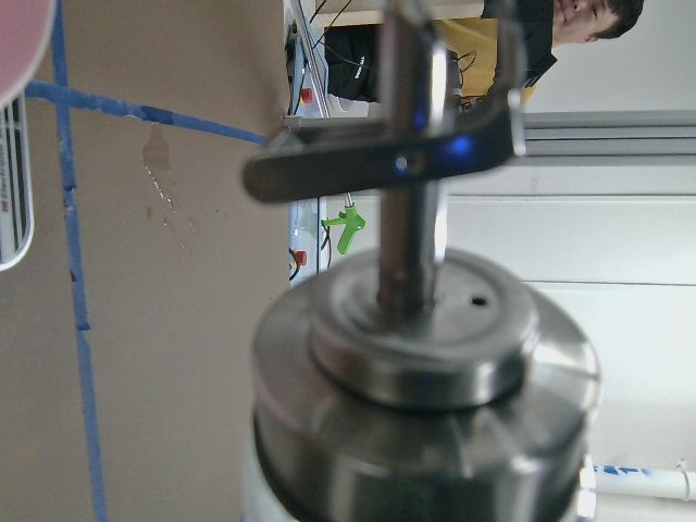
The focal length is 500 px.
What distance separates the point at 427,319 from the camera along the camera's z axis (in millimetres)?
121

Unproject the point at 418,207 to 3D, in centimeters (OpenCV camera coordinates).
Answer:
(1.6, -1.2, 11.4)

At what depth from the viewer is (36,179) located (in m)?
0.25

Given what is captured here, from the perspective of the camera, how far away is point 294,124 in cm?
62.3

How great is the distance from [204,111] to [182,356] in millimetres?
207

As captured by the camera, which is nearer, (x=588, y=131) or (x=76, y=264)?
(x=76, y=264)

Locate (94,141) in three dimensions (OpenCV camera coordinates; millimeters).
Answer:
(-149, -69, 294)

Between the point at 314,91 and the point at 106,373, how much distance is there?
848 millimetres

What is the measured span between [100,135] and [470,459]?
286mm

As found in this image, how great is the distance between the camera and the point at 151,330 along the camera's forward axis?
1.173 ft

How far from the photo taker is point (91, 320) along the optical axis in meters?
0.29

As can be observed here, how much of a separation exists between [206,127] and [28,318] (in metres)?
0.24

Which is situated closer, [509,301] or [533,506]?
[533,506]

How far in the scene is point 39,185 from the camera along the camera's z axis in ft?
0.83

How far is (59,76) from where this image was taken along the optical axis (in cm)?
26.5

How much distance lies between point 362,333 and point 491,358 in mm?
29

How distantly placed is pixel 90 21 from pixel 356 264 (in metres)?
0.25

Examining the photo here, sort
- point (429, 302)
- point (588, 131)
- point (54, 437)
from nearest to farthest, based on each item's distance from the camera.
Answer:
1. point (429, 302)
2. point (54, 437)
3. point (588, 131)

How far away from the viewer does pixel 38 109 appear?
252 millimetres

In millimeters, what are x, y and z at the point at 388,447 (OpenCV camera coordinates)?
(8, 39, 104)

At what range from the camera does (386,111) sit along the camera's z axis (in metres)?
0.11

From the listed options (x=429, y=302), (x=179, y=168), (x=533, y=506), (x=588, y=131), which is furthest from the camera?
(x=588, y=131)

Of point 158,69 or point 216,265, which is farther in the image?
point 216,265
